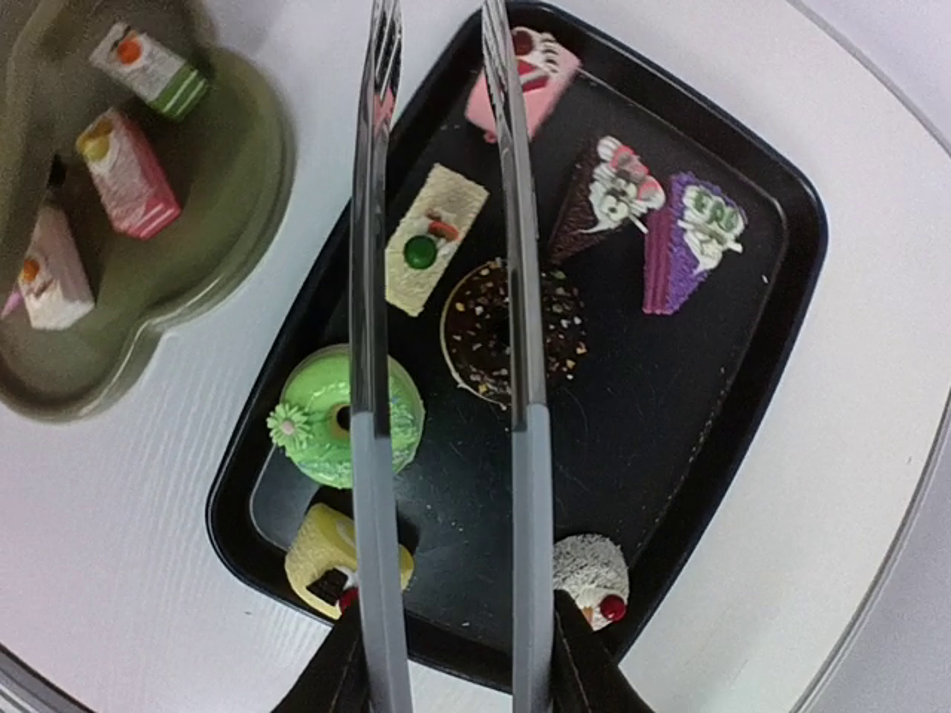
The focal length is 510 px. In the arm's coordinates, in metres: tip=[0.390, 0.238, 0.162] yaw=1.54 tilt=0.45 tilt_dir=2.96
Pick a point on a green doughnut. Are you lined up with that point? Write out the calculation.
Green doughnut: at (317, 419)
Spot straight below the gripper: (438, 456)
Gap right in the picture ≈ -0.055 m
Gap up in the picture ≈ 0.023 m
Picture right, in the arm's axes = (cos(yaw), sin(yaw)) = (cos(1.54), sin(1.54)) = (0.031, 1.000)
Picture up, in the arm's axes = (-sin(yaw), cos(yaw)) = (-1.000, 0.031)
Move = gap right · picture right + gap up · picture up = -0.055 · (0.031, 1.000) + 0.023 · (-1.000, 0.031) = (-0.025, -0.054) m
New position = tip + move = (0.390, 0.238) + (-0.025, -0.054) = (0.365, 0.184) m
Distance to move = √((-0.025)² + (-0.054)²) = 0.060 m
Lined up (within 0.02 m)? 0.060 ≥ 0.02, so no
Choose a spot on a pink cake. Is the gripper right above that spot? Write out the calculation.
Pink cake: at (538, 67)
Spot straight below the gripper: (438, 456)
Gap right in the picture ≈ 0.043 m
Gap up in the picture ≈ 0.177 m
Picture right, in the arm's axes = (cos(yaw), sin(yaw)) = (cos(1.54), sin(1.54)) = (0.031, 1.000)
Picture up, in the arm's axes = (-sin(yaw), cos(yaw)) = (-1.000, 0.031)
Move = gap right · picture right + gap up · picture up = 0.043 · (0.031, 1.000) + 0.177 · (-1.000, 0.031) = (-0.176, 0.048) m
New position = tip + move = (0.390, 0.238) + (-0.176, 0.048) = (0.214, 0.286) m
Distance to move = √((-0.176)² + 0.048²) = 0.182 m
Lined up (within 0.02 m)? 0.182 ≥ 0.02, so no
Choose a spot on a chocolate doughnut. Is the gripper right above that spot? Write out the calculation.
Chocolate doughnut: at (473, 339)
Spot straight below the gripper: (438, 456)
Gap right in the picture ≈ 0.015 m
Gap up in the picture ≈ 0.058 m
Picture right, in the arm's axes = (cos(yaw), sin(yaw)) = (cos(1.54), sin(1.54)) = (0.031, 1.000)
Picture up, in the arm's axes = (-sin(yaw), cos(yaw)) = (-1.000, 0.031)
Move = gap right · picture right + gap up · picture up = 0.015 · (0.031, 1.000) + 0.058 · (-1.000, 0.031) = (-0.058, 0.017) m
New position = tip + move = (0.390, 0.238) + (-0.058, 0.017) = (0.332, 0.255) m
Distance to move = √((-0.058)² + 0.017²) = 0.060 m
Lined up (within 0.02 m)? 0.060 ≥ 0.02, so no
